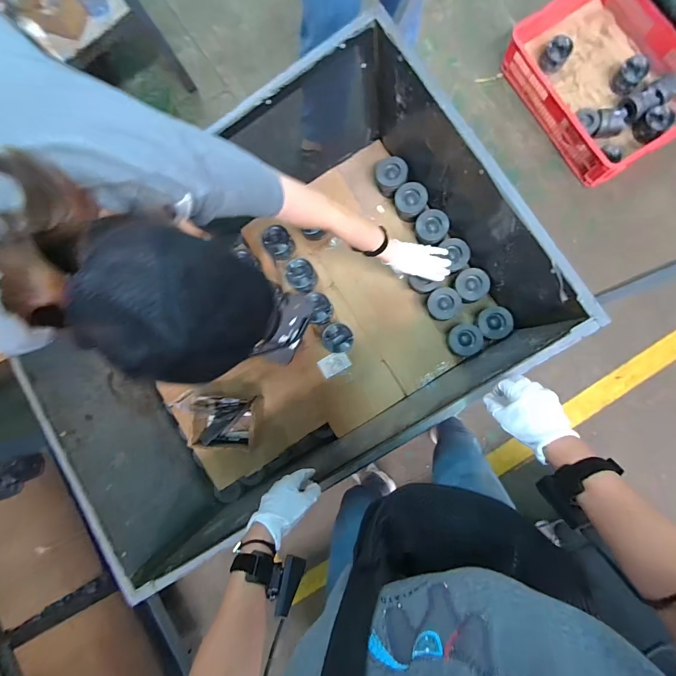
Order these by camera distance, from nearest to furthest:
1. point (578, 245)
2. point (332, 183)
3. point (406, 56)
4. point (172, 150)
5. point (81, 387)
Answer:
1. point (172, 150)
2. point (406, 56)
3. point (81, 387)
4. point (332, 183)
5. point (578, 245)

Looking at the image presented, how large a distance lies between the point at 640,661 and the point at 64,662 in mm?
1692

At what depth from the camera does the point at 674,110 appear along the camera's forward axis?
1153 mm

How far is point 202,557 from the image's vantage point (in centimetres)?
73.9

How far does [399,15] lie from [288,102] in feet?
1.990

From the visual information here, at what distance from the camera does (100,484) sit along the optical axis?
0.823 meters

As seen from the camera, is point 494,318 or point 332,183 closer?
point 494,318

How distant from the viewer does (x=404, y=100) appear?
2.679ft

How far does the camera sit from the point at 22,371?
802 millimetres

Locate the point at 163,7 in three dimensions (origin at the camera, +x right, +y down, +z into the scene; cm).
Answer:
(-81.0, -153.8, 165.1)

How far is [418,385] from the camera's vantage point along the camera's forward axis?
1078 mm

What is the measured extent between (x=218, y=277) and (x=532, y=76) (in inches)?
55.59

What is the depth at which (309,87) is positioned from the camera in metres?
1.204

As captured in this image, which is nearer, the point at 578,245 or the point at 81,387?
the point at 81,387

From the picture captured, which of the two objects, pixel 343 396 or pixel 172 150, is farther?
pixel 343 396

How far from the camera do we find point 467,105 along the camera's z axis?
1.395 m

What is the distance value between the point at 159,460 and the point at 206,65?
1588 mm

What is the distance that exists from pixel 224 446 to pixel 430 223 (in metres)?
0.872

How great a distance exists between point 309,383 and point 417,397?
33.0 centimetres

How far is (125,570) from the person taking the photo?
2.454 ft

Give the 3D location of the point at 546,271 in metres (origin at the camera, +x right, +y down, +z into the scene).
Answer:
(0.398, -0.127, 0.679)

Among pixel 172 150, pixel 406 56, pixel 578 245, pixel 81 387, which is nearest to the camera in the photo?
pixel 172 150

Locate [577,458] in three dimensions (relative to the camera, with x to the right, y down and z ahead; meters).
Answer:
(0.302, 0.152, 0.449)
